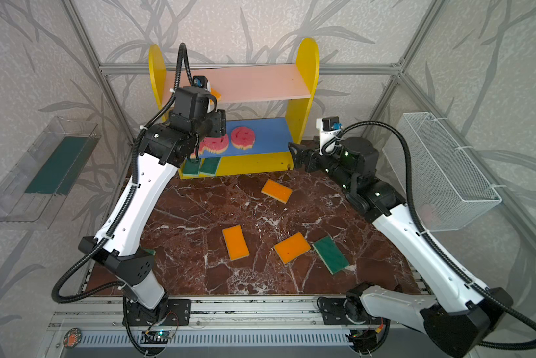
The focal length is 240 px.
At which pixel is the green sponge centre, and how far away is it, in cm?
(209, 167), 109.5 cm
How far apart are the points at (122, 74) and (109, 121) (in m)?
0.219
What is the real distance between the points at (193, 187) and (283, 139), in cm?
44.3
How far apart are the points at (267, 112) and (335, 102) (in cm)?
31.4
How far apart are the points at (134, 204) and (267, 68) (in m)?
0.773
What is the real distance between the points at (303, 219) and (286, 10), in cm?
76.5
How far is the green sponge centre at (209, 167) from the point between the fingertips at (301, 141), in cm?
50.8
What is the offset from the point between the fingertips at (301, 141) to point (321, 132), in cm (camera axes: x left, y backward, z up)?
-2.0, 10.9, 1.3
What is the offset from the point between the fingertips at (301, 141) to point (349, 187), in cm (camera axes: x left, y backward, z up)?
-6.5, 16.1, -11.6
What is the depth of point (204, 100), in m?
0.484
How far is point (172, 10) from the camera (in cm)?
82.6
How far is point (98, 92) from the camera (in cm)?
100.0
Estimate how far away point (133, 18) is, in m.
0.839
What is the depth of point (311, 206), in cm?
100.0
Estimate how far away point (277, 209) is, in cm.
99.2
